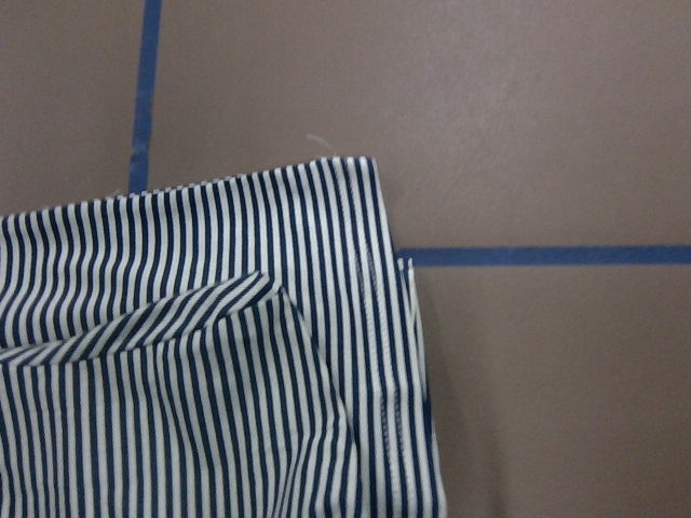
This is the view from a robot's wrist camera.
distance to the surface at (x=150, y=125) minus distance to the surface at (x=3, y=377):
4 cm.
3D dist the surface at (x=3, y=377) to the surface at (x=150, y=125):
14 cm.
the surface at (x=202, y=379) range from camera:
22 cm.
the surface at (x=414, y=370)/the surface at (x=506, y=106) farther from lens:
The surface at (x=506, y=106).
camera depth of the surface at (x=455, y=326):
24 cm.
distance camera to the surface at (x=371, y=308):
24 cm.
